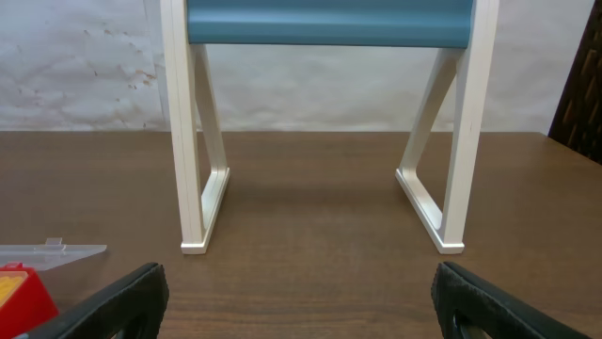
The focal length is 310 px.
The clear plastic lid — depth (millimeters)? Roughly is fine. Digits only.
322
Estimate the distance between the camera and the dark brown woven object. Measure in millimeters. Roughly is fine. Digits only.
631
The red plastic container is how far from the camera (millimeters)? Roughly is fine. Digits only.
227
